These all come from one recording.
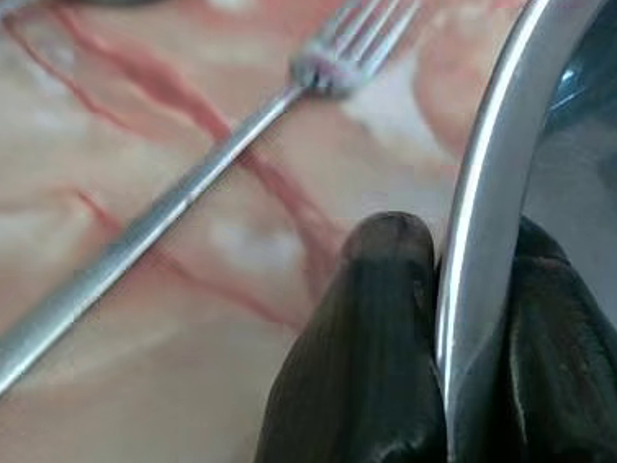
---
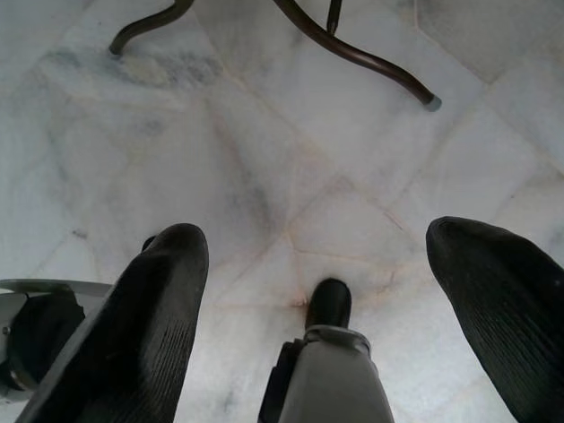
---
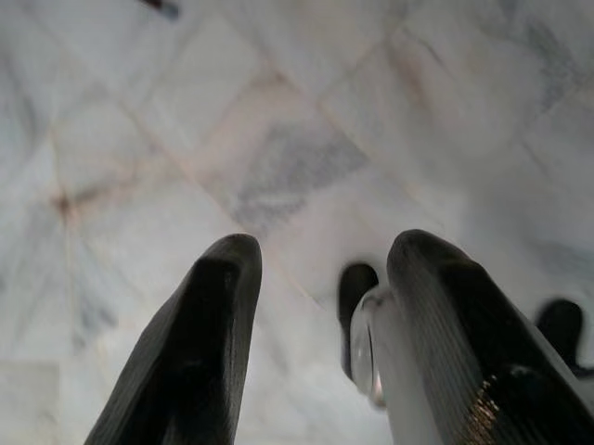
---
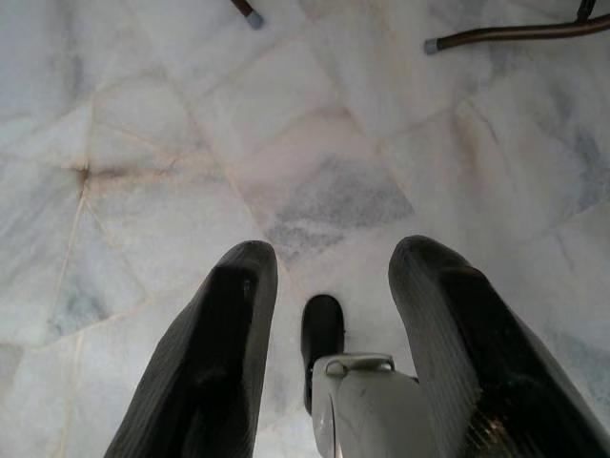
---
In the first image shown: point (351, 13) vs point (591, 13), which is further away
Point (351, 13)
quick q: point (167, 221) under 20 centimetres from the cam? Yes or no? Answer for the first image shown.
Yes
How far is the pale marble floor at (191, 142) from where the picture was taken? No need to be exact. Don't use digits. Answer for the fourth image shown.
Seventy-two centimetres
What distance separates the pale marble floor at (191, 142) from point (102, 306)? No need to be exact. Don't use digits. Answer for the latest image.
Thirty-three centimetres
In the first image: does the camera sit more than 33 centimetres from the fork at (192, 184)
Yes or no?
No
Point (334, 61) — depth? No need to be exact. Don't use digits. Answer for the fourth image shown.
Seventy-four centimetres
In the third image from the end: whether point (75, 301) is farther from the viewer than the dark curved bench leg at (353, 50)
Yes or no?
No
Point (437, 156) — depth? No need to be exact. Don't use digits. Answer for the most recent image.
Seventy-one centimetres
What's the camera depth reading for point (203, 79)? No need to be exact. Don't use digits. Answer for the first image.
Nineteen centimetres
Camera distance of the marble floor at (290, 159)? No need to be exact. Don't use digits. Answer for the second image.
Sixty-eight centimetres
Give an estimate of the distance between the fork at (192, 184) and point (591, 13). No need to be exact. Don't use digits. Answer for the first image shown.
Eleven centimetres
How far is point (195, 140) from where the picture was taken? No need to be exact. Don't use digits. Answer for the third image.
Seventy-one centimetres
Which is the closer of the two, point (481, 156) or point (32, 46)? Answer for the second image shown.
Point (481, 156)
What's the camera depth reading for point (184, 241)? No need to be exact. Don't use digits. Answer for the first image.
Sixteen centimetres
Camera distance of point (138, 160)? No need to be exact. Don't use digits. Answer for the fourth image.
Seventy-one centimetres
